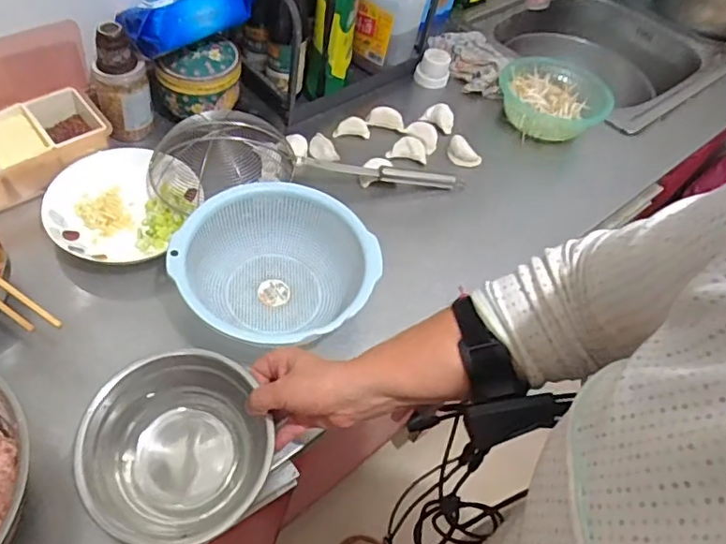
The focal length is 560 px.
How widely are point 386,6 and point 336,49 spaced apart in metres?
0.13

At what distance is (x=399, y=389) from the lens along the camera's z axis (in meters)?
0.47

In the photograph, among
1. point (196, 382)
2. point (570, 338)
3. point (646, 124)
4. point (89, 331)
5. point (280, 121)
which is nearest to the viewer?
point (570, 338)

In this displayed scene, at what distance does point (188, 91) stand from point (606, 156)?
68.2 cm

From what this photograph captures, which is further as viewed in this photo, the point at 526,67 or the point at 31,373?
the point at 526,67

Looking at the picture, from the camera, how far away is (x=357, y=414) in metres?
0.49

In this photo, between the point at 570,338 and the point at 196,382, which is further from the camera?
the point at 196,382

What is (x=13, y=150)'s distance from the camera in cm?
68.3

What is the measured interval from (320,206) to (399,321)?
17.5cm

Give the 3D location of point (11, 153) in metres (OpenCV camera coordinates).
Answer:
(-0.464, -0.157, 0.679)

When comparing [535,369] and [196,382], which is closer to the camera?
[535,369]

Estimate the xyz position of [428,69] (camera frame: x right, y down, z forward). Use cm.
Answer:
(11.0, -35.6, 99.3)

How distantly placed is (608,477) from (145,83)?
748 millimetres

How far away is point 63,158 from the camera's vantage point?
702mm

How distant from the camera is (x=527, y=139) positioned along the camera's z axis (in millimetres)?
939

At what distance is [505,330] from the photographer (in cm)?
44.9

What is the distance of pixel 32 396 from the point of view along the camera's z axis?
571 millimetres

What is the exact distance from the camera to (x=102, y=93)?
742mm

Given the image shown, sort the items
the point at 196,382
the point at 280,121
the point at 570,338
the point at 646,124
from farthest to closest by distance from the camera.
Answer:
1. the point at 646,124
2. the point at 280,121
3. the point at 196,382
4. the point at 570,338

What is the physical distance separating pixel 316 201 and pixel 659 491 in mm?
504

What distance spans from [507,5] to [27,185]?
40.29 inches

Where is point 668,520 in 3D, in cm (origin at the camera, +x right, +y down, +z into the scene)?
(12.4, 10.2, 24.8)

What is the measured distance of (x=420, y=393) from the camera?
1.521 feet
